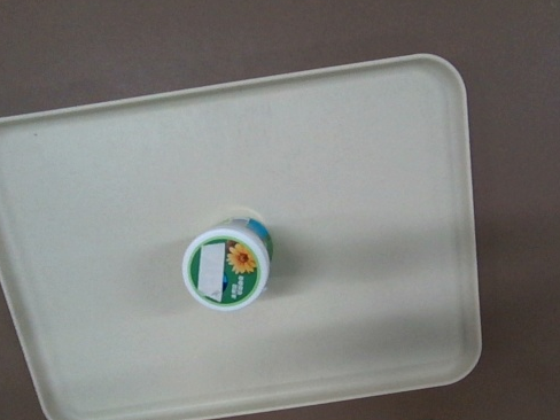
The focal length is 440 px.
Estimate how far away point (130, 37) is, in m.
0.325
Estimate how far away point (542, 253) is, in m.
0.372
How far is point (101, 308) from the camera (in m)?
0.371
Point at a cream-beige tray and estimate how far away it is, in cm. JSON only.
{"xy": [389, 158], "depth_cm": 35.0}
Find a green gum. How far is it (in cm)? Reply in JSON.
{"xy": [227, 269], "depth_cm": 28.1}
